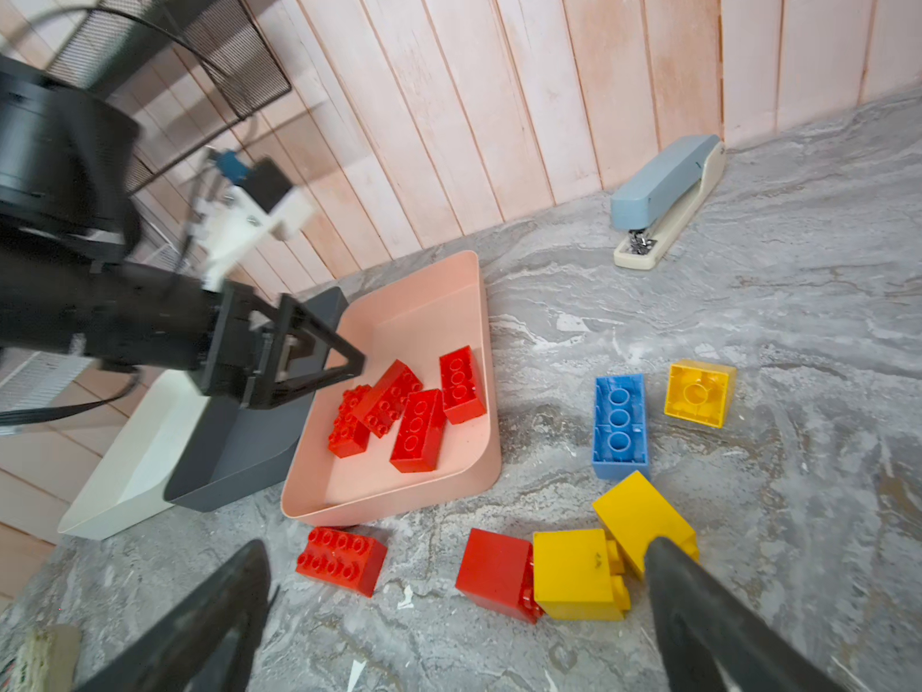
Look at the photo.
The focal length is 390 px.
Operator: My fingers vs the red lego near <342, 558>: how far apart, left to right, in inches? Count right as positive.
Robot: -3.1
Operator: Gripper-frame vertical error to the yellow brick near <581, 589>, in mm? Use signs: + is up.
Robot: -102
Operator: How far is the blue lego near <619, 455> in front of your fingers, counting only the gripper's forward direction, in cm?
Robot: 12.1
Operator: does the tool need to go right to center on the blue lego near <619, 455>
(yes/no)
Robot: yes
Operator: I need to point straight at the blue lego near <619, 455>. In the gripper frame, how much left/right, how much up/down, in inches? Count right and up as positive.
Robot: (+4.1, -3.2)
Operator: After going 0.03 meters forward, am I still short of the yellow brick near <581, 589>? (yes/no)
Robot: yes
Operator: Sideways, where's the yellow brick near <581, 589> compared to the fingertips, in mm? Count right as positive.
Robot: +64
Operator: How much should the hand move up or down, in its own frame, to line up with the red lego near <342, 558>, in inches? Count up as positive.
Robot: -6.8
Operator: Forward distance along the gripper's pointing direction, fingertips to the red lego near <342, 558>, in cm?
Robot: 12.3
